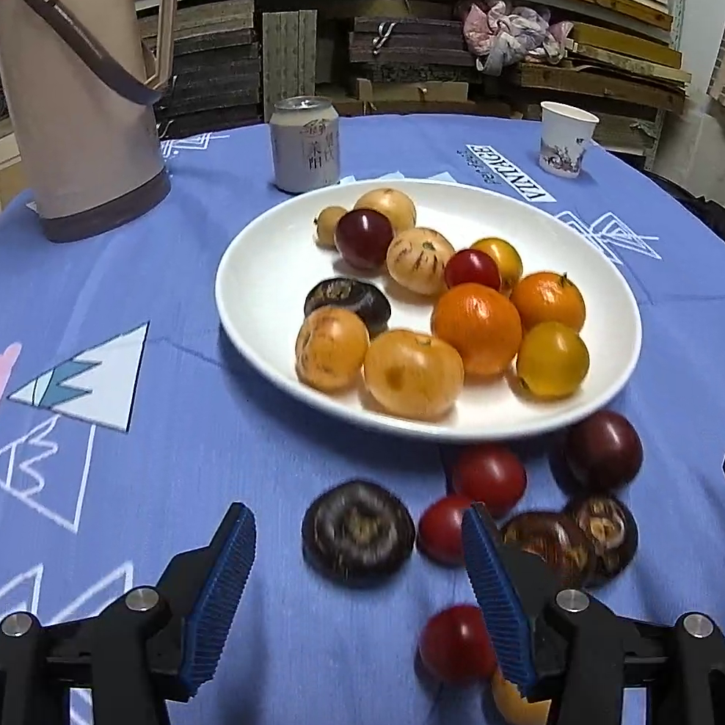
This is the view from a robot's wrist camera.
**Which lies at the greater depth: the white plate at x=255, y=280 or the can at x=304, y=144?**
The can.

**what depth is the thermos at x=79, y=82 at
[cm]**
26.7 centimeters.

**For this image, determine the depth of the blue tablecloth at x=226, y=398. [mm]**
234 millimeters.

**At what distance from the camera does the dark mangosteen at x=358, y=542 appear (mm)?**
163 millimeters.

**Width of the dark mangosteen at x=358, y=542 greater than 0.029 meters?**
Yes.

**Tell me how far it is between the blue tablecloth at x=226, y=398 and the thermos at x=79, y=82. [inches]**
13.0 inches.

